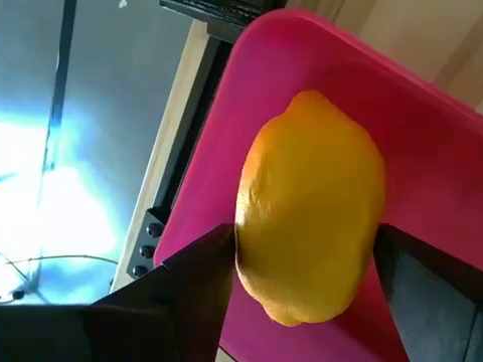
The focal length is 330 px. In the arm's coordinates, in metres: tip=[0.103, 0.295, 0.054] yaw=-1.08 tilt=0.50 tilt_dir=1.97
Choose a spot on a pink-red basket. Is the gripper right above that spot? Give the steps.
Pink-red basket: at (478, 141)
Spot straight below the gripper: (308, 240)
Error right in the image ≈ 0.046 m
Error up in the image ≈ 0.030 m
Image right, in the arm's axes = (cos(yaw), sin(yaw)) = (cos(-1.08), sin(-1.08)) = (0.471, -0.882)
Image up, in the arm's axes = (-sin(yaw), cos(yaw)) = (0.882, 0.471)
Move = error right · image right + error up · image up = 0.046 · (0.471, -0.882) + 0.030 · (0.882, 0.471) = (0.048, -0.026) m
New position = tip + move = (0.103, 0.295) + (0.048, -0.026) = (0.151, 0.269) m
Length of the move = √(0.048² + (-0.026)²) = 0.055 m
Lined up (within 0.02 m)? 0.055 ≥ 0.02, so no
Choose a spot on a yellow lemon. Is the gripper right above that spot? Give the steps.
Yellow lemon: at (309, 205)
Spot straight below the gripper: (308, 240)
Error right in the image ≈ 0.006 m
Error up in the image ≈ 0.018 m
Image right, in the arm's axes = (cos(yaw), sin(yaw)) = (cos(-1.08), sin(-1.08)) = (0.471, -0.882)
Image up, in the arm's axes = (-sin(yaw), cos(yaw)) = (0.882, 0.471)
Move = error right · image right + error up · image up = 0.006 · (0.471, -0.882) + 0.018 · (0.882, 0.471) = (0.019, 0.003) m
New position = tip + move = (0.103, 0.295) + (0.019, 0.003) = (0.122, 0.298) m
Length of the move = √(0.019² + 0.003²) = 0.019 m
Lined up (within 0.02 m)? 0.019 < 0.02, so yes
